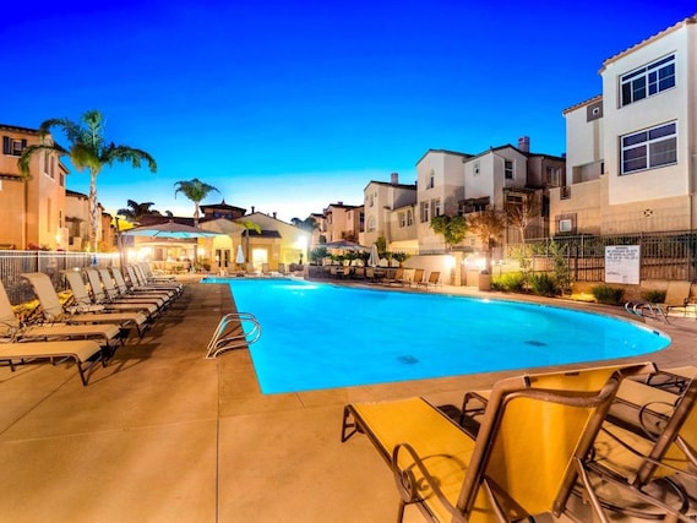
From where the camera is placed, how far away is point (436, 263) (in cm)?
2379

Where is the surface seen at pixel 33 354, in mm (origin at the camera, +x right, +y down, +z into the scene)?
(-3402, 1002, 3771)

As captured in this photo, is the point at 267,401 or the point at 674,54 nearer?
the point at 267,401

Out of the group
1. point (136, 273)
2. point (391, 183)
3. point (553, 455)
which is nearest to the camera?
point (553, 455)

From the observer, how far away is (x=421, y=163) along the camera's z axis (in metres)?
30.6

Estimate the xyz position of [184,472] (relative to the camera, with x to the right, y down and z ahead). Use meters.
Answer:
(-1.13, 1.45, 2.45)

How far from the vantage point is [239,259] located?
26744mm

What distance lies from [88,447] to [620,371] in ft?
11.4

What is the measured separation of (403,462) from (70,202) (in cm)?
3408

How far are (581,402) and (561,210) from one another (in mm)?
23125

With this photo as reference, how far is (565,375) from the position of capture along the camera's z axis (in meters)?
1.53

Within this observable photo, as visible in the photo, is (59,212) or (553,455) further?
(59,212)

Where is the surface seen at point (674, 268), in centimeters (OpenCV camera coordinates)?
(1087, 24, 1262)

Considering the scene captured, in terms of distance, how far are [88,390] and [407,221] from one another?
101 feet

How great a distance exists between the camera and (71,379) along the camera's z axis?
418 cm

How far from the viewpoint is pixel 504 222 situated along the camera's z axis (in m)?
23.9

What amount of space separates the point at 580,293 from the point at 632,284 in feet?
6.07

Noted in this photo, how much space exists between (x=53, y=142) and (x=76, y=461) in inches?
876

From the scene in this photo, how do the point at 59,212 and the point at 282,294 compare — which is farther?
the point at 59,212

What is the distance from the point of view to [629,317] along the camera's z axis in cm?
992

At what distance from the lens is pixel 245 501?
7.19 ft

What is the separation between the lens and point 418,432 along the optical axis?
2392 millimetres

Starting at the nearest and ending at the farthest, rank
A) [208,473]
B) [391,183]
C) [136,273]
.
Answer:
1. [208,473]
2. [136,273]
3. [391,183]
